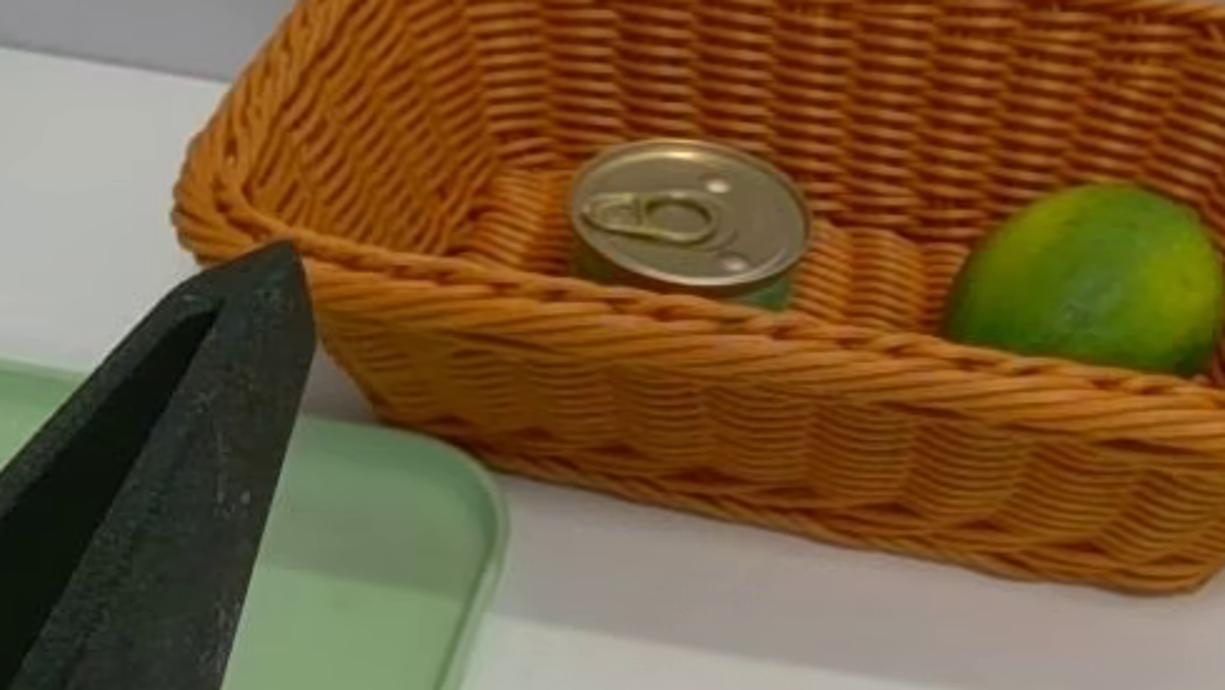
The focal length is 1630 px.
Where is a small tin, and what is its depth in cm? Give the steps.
Pixel: (688, 211)
Opposite edges: (570, 198), (809, 237)
Size in the image = √((809 - 570)² + (237 - 198)²) = 242 px
True size ≈ 6.6 cm
Depth = focal length × true size / size in the image = 1630 × 6.6 / 242 = 44.5 cm
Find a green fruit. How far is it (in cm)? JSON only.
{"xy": [1088, 281], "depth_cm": 40.7}
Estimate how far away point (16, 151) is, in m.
0.524
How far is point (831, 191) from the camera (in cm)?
51.6
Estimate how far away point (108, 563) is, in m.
0.092
